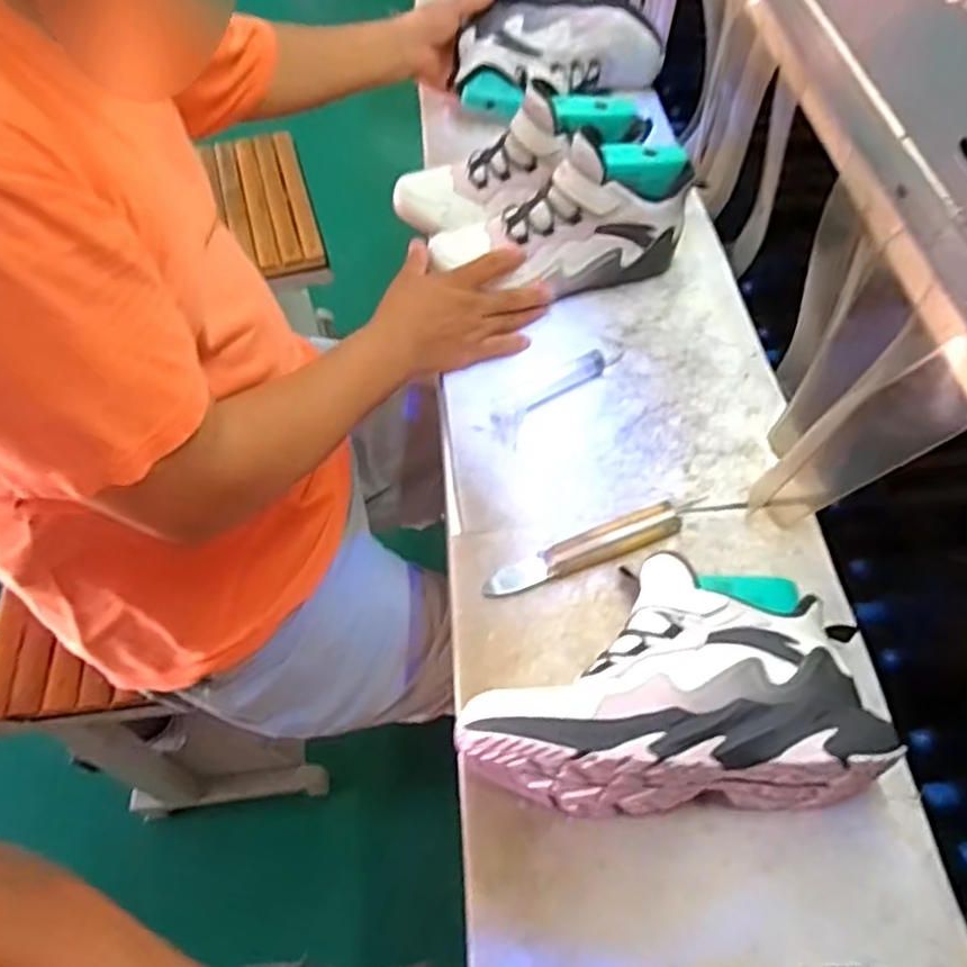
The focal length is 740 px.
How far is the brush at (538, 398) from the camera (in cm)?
67.0
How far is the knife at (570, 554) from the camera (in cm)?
58.0
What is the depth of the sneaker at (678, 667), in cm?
48.1
